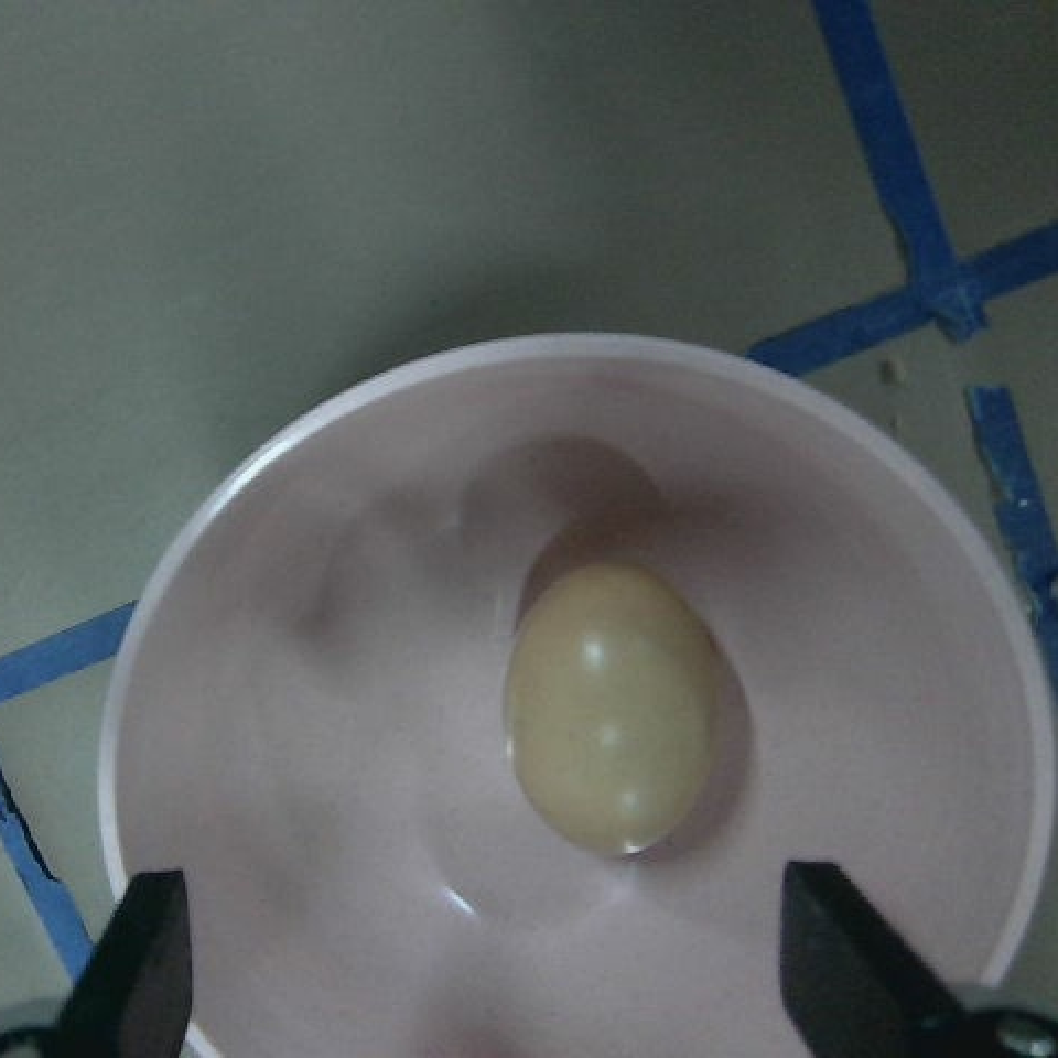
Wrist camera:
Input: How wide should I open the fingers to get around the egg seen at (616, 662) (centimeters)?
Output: 3.9
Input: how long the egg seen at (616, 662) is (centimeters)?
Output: 5.5
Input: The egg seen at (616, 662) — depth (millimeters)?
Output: 190
